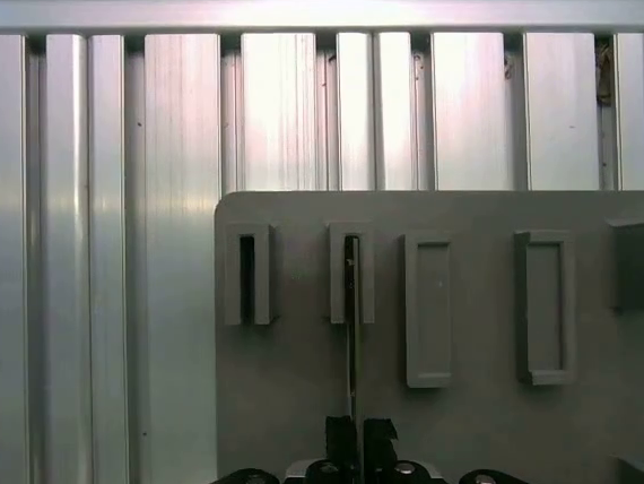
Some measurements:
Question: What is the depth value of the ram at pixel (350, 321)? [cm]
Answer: 16.2

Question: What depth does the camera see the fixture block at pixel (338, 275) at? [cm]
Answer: 16.4

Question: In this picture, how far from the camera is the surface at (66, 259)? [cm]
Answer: 18.2

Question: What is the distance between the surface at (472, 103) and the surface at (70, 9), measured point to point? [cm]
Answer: 17.1

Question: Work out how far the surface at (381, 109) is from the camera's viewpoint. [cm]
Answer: 18.8

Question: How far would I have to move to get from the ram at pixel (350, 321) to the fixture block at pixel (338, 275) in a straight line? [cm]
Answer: 1.7

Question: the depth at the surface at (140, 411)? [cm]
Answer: 18.0

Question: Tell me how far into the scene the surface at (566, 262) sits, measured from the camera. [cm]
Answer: 16.7

